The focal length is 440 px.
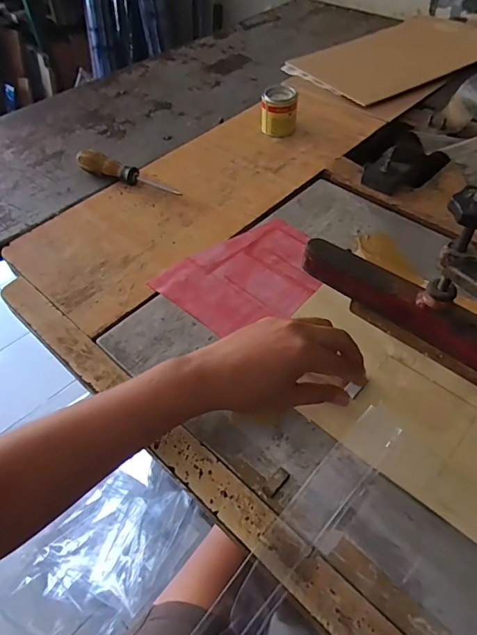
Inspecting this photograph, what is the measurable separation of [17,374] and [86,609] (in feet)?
3.073

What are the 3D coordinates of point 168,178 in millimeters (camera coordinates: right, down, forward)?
(-105, -210, 661)

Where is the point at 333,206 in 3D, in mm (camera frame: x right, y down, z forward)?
(130, -152, 602)

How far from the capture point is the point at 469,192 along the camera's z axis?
11.34 inches

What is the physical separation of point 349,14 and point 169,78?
1.867 ft

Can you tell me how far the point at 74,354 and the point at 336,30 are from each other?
41.94 inches

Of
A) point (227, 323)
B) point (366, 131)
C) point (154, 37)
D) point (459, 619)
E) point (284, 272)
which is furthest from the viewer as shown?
point (154, 37)

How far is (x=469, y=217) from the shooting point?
0.930 feet

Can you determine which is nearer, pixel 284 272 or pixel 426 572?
pixel 426 572

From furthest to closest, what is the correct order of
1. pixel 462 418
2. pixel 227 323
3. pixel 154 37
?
pixel 154 37 → pixel 227 323 → pixel 462 418

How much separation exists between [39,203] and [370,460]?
0.561 metres

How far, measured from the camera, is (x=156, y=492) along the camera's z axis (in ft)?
3.609

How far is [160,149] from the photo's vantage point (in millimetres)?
726

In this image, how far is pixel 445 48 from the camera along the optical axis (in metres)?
0.904

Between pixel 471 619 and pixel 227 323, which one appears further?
pixel 227 323

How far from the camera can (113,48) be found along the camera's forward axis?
6.490 feet

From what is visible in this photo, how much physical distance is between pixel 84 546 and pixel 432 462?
1.026 metres

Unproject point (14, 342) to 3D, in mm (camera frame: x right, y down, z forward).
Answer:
(-848, 96, 1658)

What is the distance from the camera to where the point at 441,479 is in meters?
0.362

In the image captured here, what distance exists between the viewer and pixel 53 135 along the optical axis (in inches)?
29.90

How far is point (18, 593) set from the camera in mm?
1096

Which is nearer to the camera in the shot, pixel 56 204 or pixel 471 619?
pixel 471 619

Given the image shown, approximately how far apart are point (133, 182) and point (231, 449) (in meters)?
0.440
